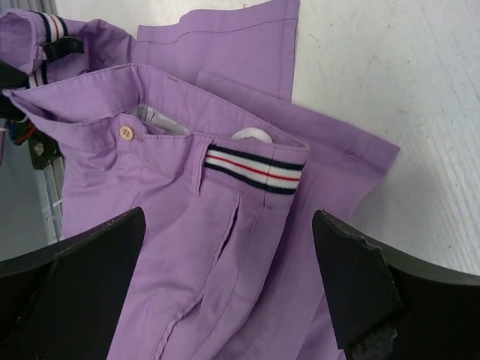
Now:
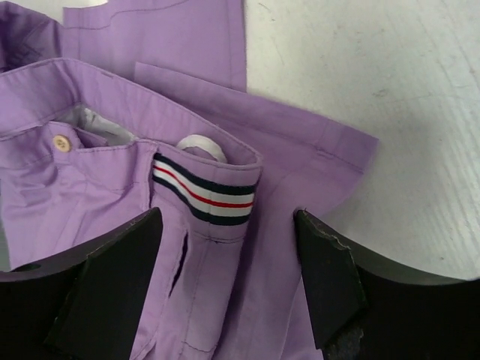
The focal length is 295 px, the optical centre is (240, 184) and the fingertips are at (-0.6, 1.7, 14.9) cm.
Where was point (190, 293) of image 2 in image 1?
[242, 250]
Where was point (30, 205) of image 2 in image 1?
[88, 185]
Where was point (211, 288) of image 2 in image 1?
[263, 242]
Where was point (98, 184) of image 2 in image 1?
[153, 169]
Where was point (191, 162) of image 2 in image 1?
[252, 144]
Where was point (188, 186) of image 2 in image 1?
[247, 164]
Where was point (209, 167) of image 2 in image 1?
[269, 148]
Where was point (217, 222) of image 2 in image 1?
[272, 191]
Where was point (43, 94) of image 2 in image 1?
[118, 91]
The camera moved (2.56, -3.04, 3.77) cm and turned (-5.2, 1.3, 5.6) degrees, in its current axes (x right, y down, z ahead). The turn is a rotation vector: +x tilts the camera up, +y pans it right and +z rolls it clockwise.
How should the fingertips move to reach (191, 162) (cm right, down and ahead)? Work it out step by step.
Match in image 1: (252, 144)
Lens distortion: small
Corrected for the turn = (252, 144) rotated by (5.2, -1.3, -5.6) degrees = (240, 116)
Parallax in x = 240 - 191 = 49 px
Pixels from centre = 240 - 240 = 0 px
Depth = (focal length × move right - pixels from centre × move ahead) / parallax = (295 × 2.56 - 0 × 3.77) / 49 = (755.2 - 0) / 49 = 755.2 / 49 = 15.4 cm
Right of the camera = (x - centre x) × depth / focal length = (191 - 240) × 15.4 / 295 = -2.6 cm
Down from the camera = (y - centre y) × depth / focal length = (162 - 184) × 15.4 / 295 = -1.1 cm
Offset = (right, down, depth) - fingertips = (-2.6, -1.1, 15.4) - (-0.6, 1.7, 14.9) = (-2.0, -2.8, 0.5) cm
Between the fingers? no
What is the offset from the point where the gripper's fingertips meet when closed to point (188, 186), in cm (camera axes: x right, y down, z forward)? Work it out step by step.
Match in image 1: (247, 164)
Lens distortion: small
Corrected for the turn = (247, 164) rotated by (5.2, -1.3, -5.6) degrees = (237, 137)
Parallax in x = 237 - 188 = 49 px
Pixels from centre = 237 - 240 = -3 px
Depth = (focal length × move right - pixels from centre × move ahead) / parallax = (295 × 2.56 - (-3) × 3.77) / 49 = (755.2 - (-11.31)) / 49 = 766.51 / 49 = 15.6 cm
Right of the camera = (x - centre x) × depth / focal length = (188 - 240) × 15.6 / 295 = -2.7 cm
Down from the camera = (y - centre y) × depth / focal length = (186 - 184) × 15.6 / 295 = 0.1 cm
Offset = (right, down, depth) - fingertips = (-2.7, 0.1, 15.6) - (-0.6, 1.7, 14.9) = (-2.1, -1.6, 0.7) cm
Between the fingers? no
